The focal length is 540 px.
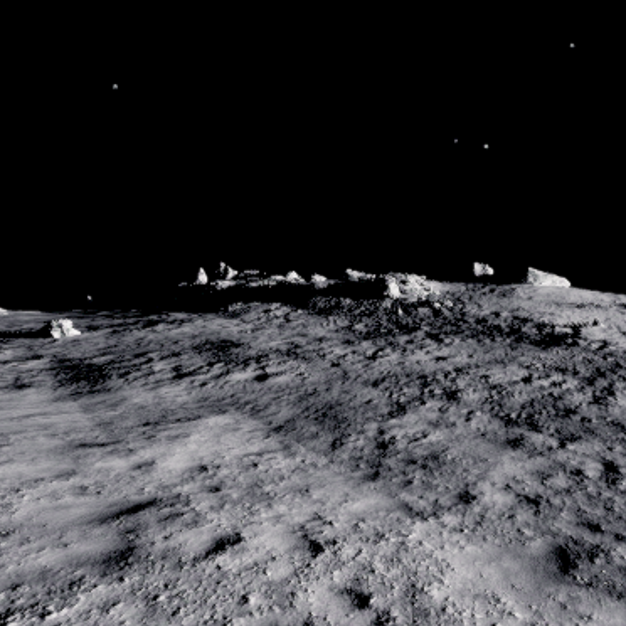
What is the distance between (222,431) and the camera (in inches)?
505

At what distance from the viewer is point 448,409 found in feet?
48.7

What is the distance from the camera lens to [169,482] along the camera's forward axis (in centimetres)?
897

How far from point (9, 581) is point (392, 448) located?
7.94 metres

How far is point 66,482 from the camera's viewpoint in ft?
28.9

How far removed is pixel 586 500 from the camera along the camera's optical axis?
8.14 metres

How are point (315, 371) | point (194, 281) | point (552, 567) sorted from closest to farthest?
point (552, 567), point (315, 371), point (194, 281)

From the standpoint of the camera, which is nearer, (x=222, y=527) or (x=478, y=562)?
(x=478, y=562)

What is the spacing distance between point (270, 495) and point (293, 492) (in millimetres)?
431

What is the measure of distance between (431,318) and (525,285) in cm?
2450

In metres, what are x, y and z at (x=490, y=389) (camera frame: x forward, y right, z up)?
(17.18, 5.92, -2.60)

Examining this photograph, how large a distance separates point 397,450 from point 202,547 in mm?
6286

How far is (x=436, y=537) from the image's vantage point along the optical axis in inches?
264

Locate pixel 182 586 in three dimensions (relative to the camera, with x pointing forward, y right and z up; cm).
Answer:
(521, -130, -276)

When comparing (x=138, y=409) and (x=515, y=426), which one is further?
(x=138, y=409)

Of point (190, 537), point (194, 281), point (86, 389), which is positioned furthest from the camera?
point (194, 281)

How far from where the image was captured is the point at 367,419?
13.8 meters

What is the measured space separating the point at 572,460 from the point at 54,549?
9416 mm

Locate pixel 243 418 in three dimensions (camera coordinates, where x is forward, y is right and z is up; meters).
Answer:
(14.51, -1.84, -2.92)

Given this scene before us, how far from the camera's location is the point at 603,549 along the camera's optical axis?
6270 millimetres

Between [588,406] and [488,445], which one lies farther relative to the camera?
[588,406]

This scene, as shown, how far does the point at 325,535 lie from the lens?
6616mm

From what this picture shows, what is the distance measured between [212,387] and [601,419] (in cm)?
1220
